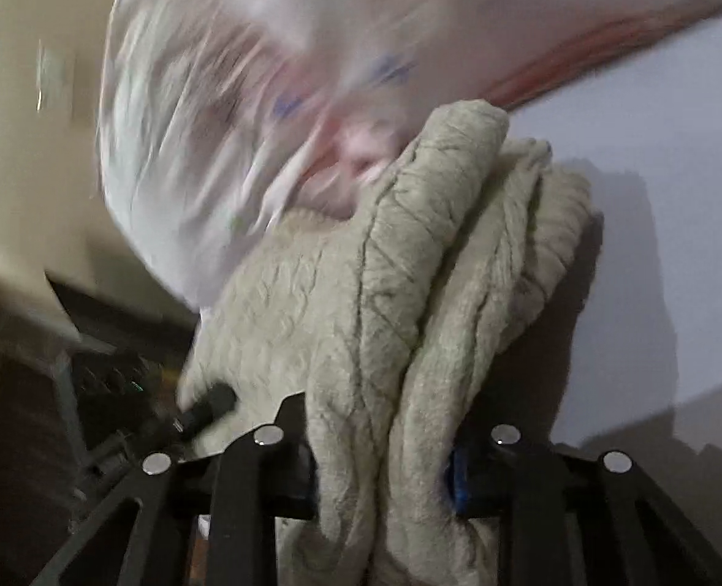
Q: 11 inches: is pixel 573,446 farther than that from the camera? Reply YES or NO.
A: NO
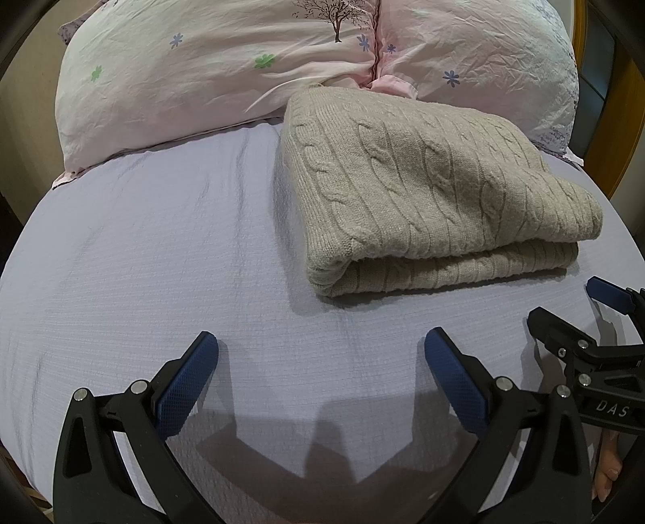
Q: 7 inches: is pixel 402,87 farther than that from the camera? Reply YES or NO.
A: YES
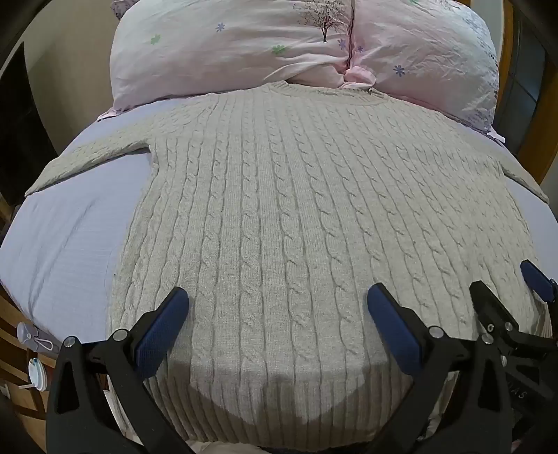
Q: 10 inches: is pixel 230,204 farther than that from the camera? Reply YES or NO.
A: NO
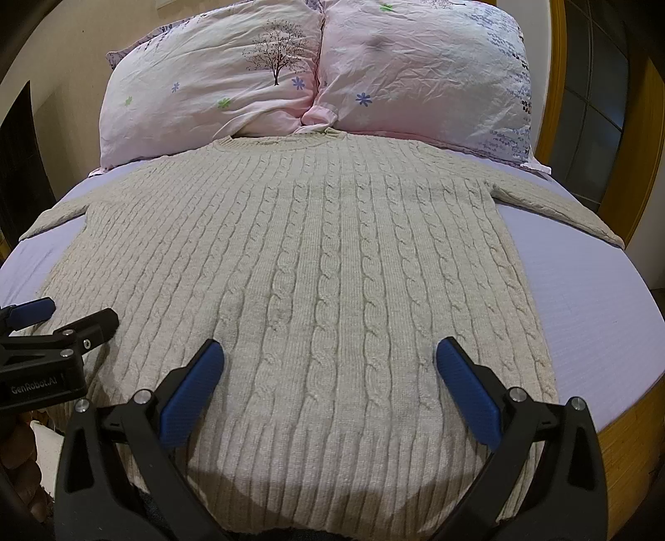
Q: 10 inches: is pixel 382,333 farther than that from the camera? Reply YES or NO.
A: NO
